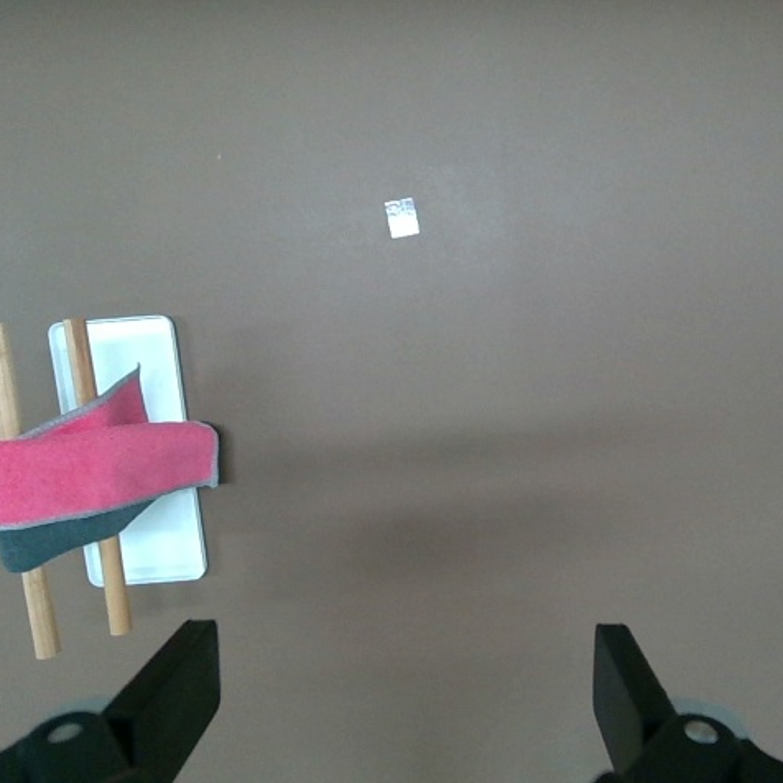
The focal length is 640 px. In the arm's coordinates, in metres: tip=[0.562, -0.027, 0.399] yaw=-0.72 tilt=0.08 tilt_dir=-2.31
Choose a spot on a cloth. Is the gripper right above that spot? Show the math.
Cloth: pixel (84, 481)
Spot straight below the gripper: (438, 390)
Gap right in the picture: about -0.251 m
Gap up in the picture: about -0.042 m
Picture right, in the arm's axes = (cos(yaw), sin(yaw)) = (cos(-0.72), sin(-0.72)) = (0.752, -0.659)
Picture up, in the arm's axes = (-sin(yaw), cos(yaw)) = (0.659, 0.752)
Move = gap right * picture right + gap up * picture up = -0.251 * (0.752, -0.659) + (-0.042) * (0.659, 0.752) = (-0.216, 0.134) m
New position = tip + move = (0.562, -0.027) + (-0.216, 0.134) = (0.346, 0.107) m
Distance to move = sqrt((-0.216)^2 + 0.134^2) = 0.254 m
Lined up (within 0.02 m)? 0.254 >= 0.02, so no
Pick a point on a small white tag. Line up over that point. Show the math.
Small white tag: pixel (402, 219)
Spot straight below the gripper: (438, 390)
Gap right in the picture: about -0.029 m
Gap up in the picture: about 0.147 m
Picture right, in the arm's axes = (cos(yaw), sin(yaw)) = (cos(-0.72), sin(-0.72)) = (0.752, -0.659)
Picture up, in the arm's axes = (-sin(yaw), cos(yaw)) = (0.659, 0.752)
Move = gap right * picture right + gap up * picture up = -0.029 * (0.752, -0.659) + 0.147 * (0.659, 0.752) = (0.075, 0.130) m
New position = tip + move = (0.562, -0.027) + (0.075, 0.130) = (0.637, 0.103) m
Distance to move = sqrt(0.075^2 + 0.130^2) = 0.150 m
Lined up already (within 0.02 m)? 0.150 >= 0.02, so no
